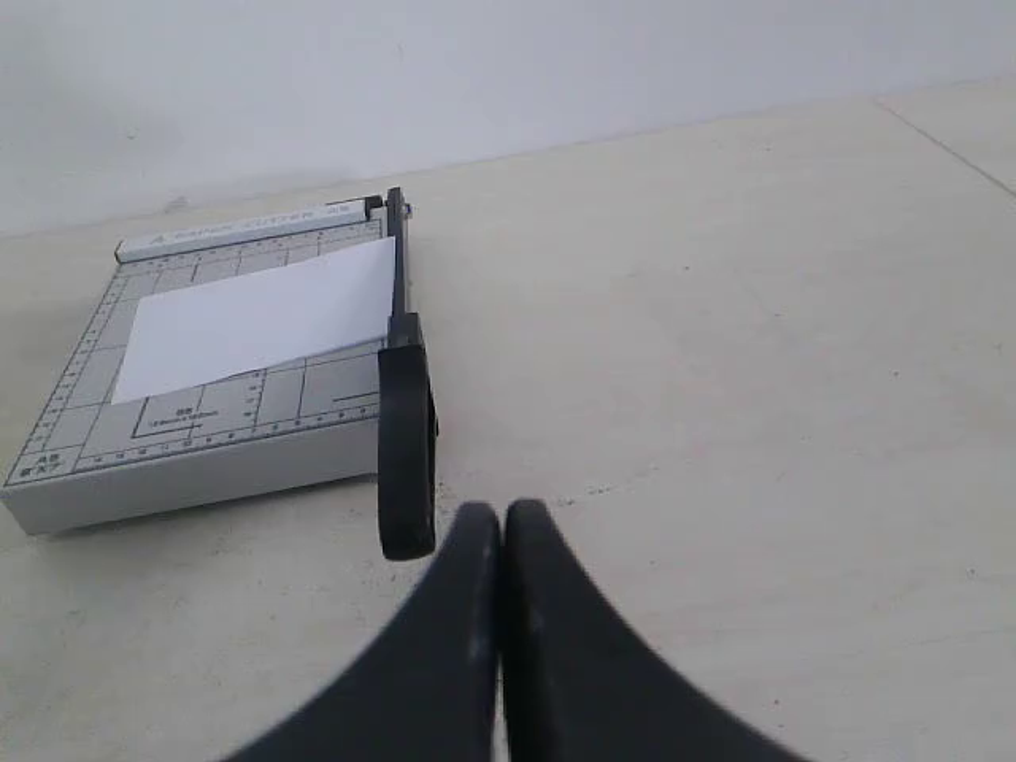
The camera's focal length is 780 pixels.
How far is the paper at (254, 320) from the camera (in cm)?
41.7
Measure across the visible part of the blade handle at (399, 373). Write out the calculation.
Physical size ≈ 1.9 cm
Edges: (380, 373), (427, 373)
Size in the image = 427 - 380 = 47 px
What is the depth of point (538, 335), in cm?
45.1
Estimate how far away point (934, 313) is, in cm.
42.0
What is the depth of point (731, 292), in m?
0.460
